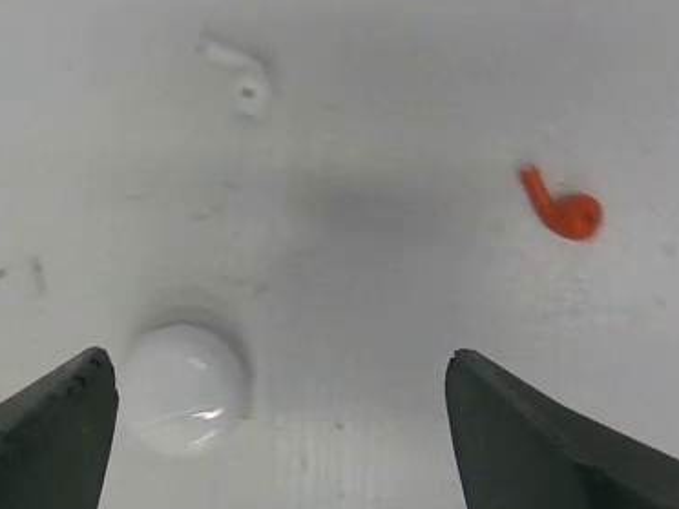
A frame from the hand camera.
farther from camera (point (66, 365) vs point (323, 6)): point (323, 6)
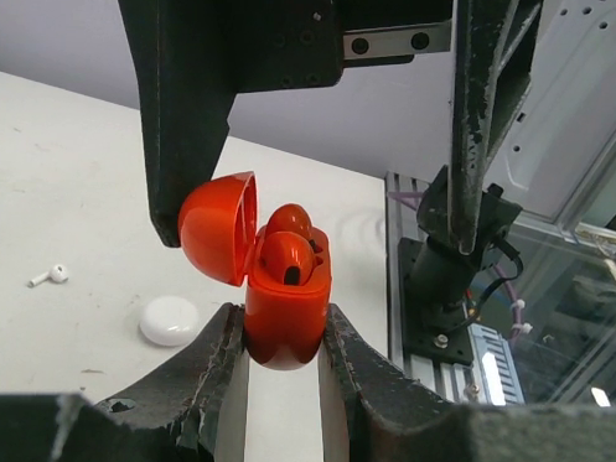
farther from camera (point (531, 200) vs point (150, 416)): point (531, 200)
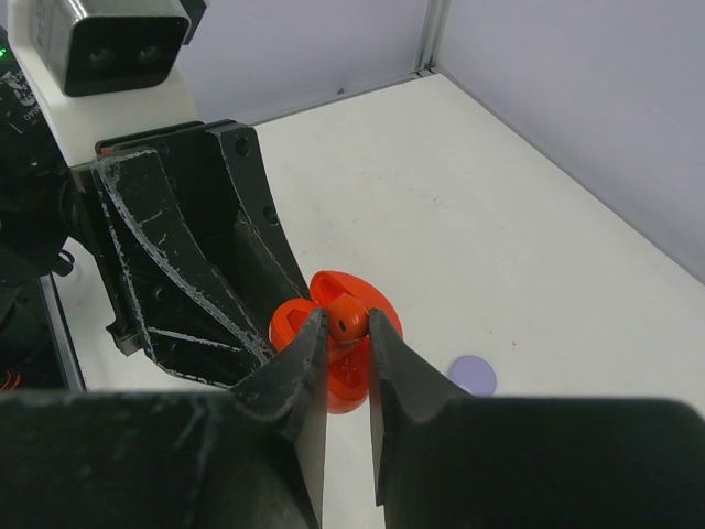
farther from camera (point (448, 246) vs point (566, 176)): point (566, 176)
